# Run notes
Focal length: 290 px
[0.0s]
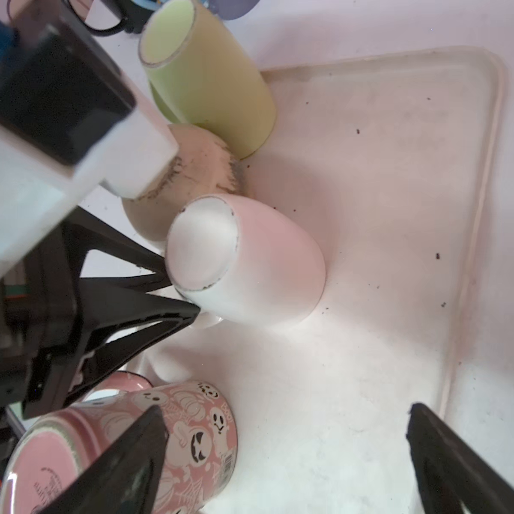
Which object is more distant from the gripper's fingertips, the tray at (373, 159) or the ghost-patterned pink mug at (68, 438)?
the tray
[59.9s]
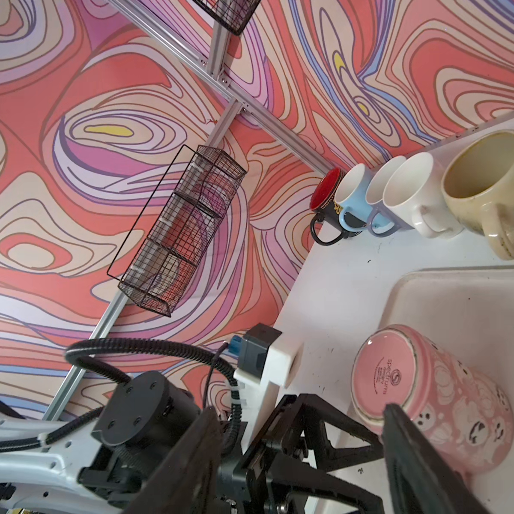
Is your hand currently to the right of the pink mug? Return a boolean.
false
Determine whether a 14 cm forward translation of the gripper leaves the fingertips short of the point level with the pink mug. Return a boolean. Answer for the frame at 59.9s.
false
